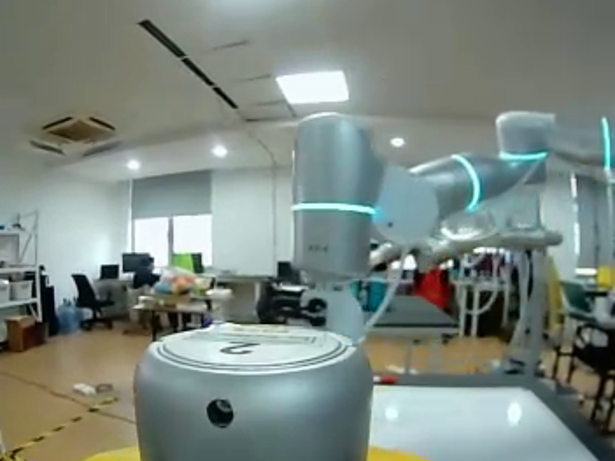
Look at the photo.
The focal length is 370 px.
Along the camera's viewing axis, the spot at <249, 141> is 15ft out.
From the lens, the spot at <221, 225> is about 17ft away.
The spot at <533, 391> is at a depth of 2ft.
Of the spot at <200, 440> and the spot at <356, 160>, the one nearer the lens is the spot at <200, 440>.
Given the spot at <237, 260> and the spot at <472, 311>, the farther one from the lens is the spot at <237, 260>.
